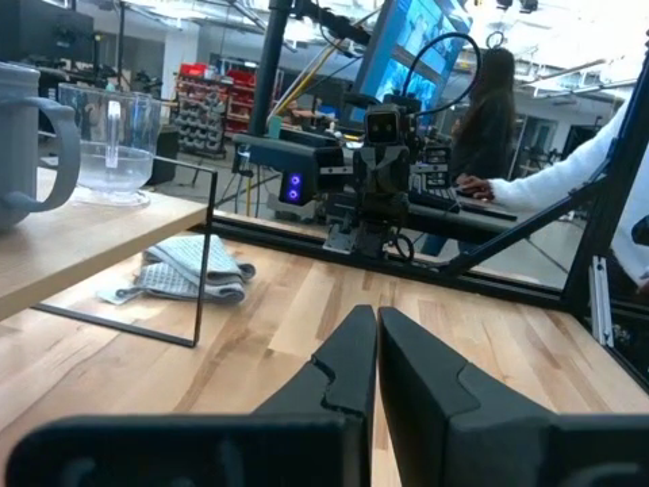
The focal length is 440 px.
Operator: As seen in the photo, which lies farther from the camera: the surface at column 43, row 257 or the surface at column 172, row 268? Answer in a sentence.
Robot: Ranking the surface at column 43, row 257 and the surface at column 172, row 268 by depth, the farther comes out as the surface at column 172, row 268.
Operator: Can you measure the surface at column 43, row 257 to the surface at column 384, row 207? Answer in a sentence.
Robot: Taking depth into account, the surface at column 43, row 257 and the surface at column 384, row 207 are 24.1 inches apart.
Operator: How far away does the surface at column 384, row 207 sit from the point where this was shot? Answer in a sentence.
Robot: In this image, the depth of the surface at column 384, row 207 is roughly 31.1 inches.
Operator: Give me the range from the camera to the surface at column 402, row 186. Answer in a sentence.
Robot: The camera sees the surface at column 402, row 186 at a depth of 28.7 inches.
Operator: Please tell me the depth of the surface at column 364, row 72 as seen from the camera. Answer in a sentence.
Robot: The picture puts the surface at column 364, row 72 at a depth of 41.5 inches.
Operator: does the surface at column 453, row 378 sit further than 5 inches away from the lens
Write 1 for yes and 0 for no.
Robot: 0
